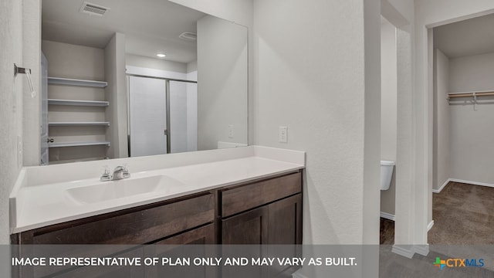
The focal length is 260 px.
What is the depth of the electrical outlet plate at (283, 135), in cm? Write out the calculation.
Edges: (283, 126), (283, 142)
Physical size ≈ 11.9 cm
Apparent size = 142 − 126 = 16 px
Depth = focal length × physical size ÷ apparent size = 260 × 11.9 ÷ 16 = 193.4 cm
